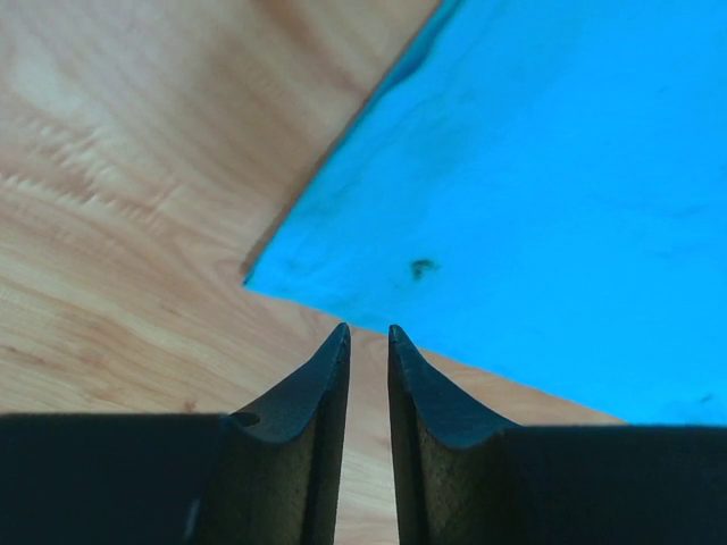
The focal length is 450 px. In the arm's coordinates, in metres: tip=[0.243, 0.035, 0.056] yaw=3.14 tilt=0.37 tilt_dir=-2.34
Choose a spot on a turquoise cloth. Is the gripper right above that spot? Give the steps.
Turquoise cloth: pixel (518, 207)
Going straight down, the gripper lands at: (338, 260)
Error right in the picture ≈ 0.082 m
Error up in the picture ≈ 0.015 m
Picture right, in the arm's axes = (cos(yaw), sin(yaw)) = (cos(3.14), sin(3.14)) = (-1.000, 0.002)
Picture up, in the arm's axes = (-sin(yaw), cos(yaw)) = (-0.002, -1.000)
Move = error right × picture right + error up × picture up = 0.082 × (-1.000, 0.002) + 0.015 × (-0.002, -1.000) = (-0.082, -0.015) m
Target = tip + move = (0.243, 0.035) + (-0.082, -0.015) = (0.161, 0.020) m
Distance to move = √((-0.082)² + (-0.015)²) = 0.083 m
Lined up (within 0.02 m)? 0.083 ≥ 0.02, so no
